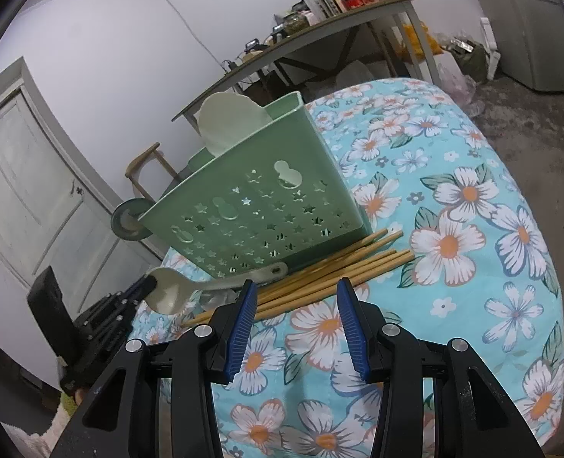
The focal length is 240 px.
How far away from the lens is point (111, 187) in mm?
1146

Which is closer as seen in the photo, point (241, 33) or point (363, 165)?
point (363, 165)

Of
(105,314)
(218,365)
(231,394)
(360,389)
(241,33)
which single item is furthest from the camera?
(241,33)

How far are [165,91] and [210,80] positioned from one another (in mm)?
560

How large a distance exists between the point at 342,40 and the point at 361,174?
1616 millimetres

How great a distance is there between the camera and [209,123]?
0.488 ft

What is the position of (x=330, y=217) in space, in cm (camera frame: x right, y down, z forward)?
(4.0, -1.0, 19.1)

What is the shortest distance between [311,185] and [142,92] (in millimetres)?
1841

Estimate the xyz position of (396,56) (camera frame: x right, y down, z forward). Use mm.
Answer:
(775, -1213, 1173)

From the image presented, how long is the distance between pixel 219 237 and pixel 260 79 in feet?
5.480

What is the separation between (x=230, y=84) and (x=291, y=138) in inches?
36.58

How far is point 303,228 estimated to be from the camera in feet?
0.659

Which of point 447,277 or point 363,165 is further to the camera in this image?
point 363,165

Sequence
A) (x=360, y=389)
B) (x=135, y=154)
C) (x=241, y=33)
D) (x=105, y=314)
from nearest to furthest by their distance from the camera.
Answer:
(x=360, y=389), (x=105, y=314), (x=135, y=154), (x=241, y=33)

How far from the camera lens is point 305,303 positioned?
19.7 centimetres

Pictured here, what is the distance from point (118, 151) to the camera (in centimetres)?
118.0

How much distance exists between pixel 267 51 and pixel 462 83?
1.136 meters

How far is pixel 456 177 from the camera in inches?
7.14

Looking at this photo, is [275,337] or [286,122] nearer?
[286,122]

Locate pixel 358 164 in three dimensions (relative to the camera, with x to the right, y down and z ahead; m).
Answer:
(0.098, -0.084, 0.286)

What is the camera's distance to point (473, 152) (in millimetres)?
186

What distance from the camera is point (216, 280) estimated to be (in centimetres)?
24.9

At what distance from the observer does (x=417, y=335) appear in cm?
12.8
